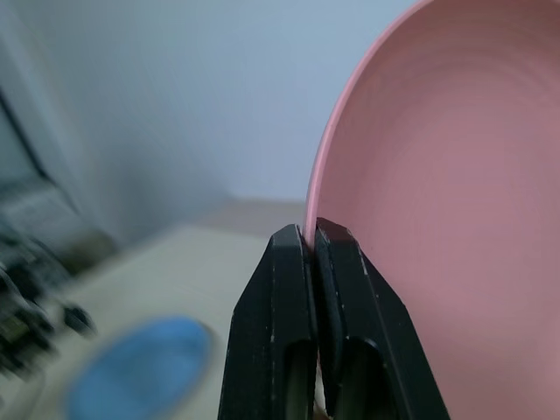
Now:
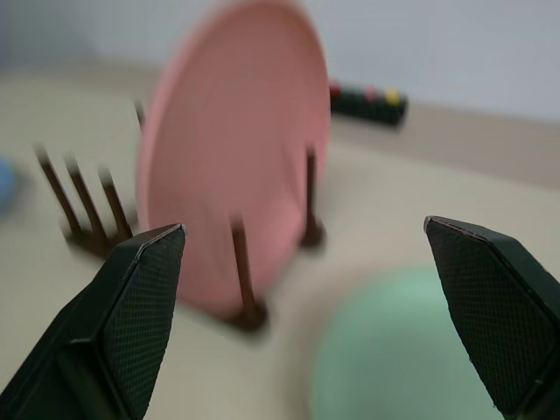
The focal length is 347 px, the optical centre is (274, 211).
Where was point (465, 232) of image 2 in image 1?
on the gripper
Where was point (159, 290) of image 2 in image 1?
on the gripper
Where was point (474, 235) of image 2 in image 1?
on the gripper
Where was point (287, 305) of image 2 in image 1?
out of view
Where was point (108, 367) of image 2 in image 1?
on the gripper
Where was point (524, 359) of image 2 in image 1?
on the gripper
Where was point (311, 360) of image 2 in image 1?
out of view
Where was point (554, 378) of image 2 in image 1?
on the gripper
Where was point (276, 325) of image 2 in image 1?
out of view
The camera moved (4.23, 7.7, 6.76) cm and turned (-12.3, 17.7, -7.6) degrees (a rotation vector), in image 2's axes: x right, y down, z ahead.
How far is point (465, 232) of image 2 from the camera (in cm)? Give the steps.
Match in image 1: it moves with the camera, so can't triangulate
Estimated depth ≈ 8.2 cm
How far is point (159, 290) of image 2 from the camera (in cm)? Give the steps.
Match in image 1: it moves with the camera, so can't triangulate
Estimated depth ≈ 8.0 cm
